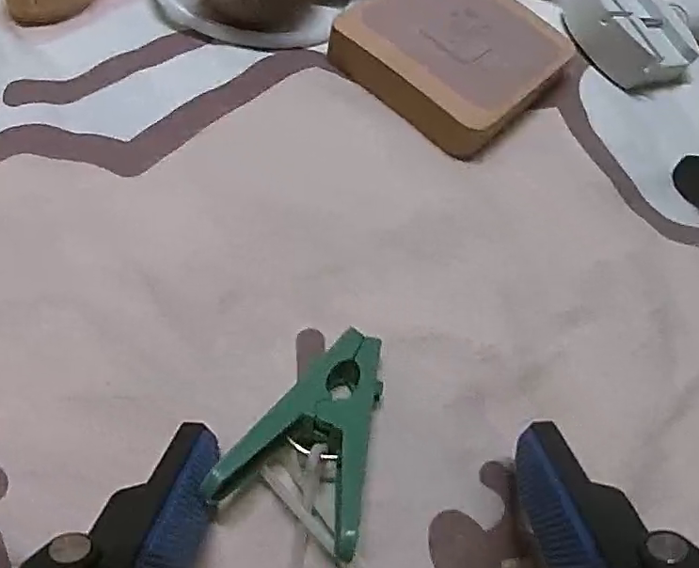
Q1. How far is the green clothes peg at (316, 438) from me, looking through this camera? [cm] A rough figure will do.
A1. 12 cm

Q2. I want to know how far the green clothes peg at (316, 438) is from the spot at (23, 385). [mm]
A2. 70 mm

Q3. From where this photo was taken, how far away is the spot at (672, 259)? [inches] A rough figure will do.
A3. 7 in

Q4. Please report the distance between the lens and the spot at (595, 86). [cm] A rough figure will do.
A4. 20 cm

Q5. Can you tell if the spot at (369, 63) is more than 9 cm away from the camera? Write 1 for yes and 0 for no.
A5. 1

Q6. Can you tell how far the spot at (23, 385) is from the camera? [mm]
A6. 119 mm

